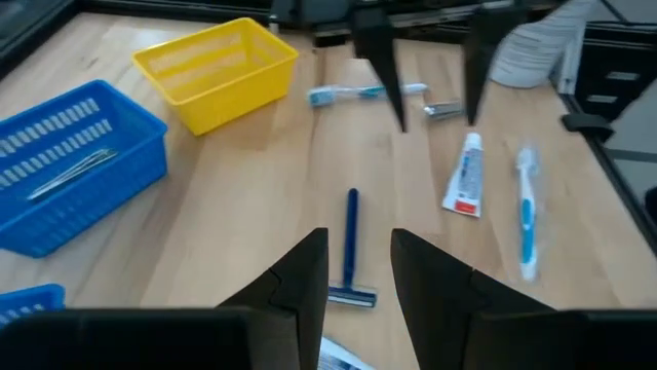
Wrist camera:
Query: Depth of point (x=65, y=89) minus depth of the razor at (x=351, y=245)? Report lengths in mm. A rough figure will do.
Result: 114
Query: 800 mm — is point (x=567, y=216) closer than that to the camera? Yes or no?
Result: yes
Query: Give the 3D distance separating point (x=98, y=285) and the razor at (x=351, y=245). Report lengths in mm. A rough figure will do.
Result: 205
